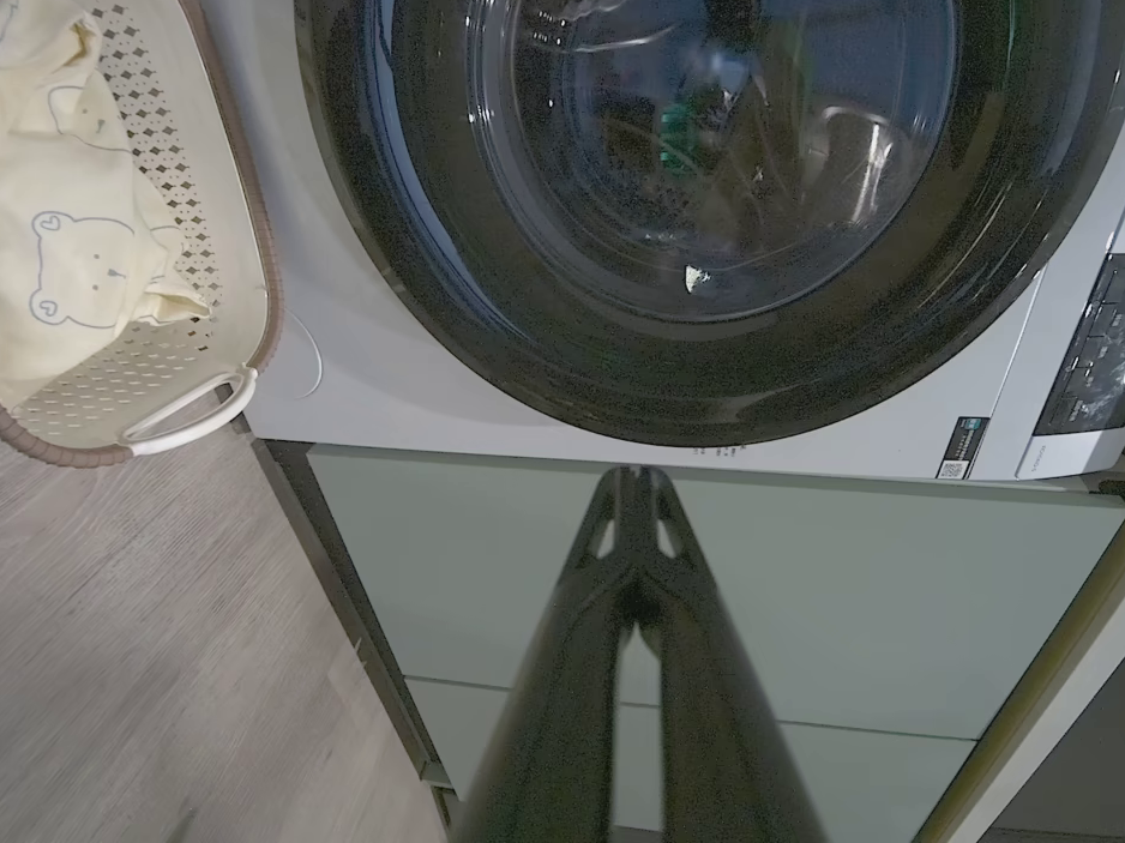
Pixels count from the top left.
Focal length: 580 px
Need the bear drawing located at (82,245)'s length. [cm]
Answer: 6.6 cm
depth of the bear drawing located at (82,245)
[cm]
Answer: 34.8 cm
